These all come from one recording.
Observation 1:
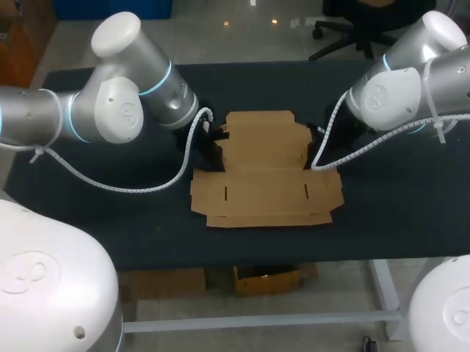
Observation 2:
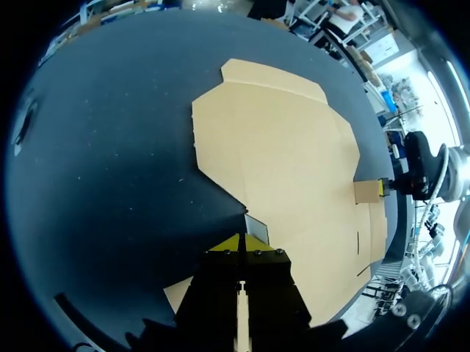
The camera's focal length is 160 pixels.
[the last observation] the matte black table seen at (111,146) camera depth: 9.5 centimetres
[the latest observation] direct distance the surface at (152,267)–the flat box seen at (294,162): 17.1 centimetres
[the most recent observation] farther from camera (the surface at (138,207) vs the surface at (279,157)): the surface at (279,157)
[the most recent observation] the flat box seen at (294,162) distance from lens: 16.2 centimetres
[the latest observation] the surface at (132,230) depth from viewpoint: 9.3 centimetres
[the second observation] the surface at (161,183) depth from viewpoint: 10.9 centimetres
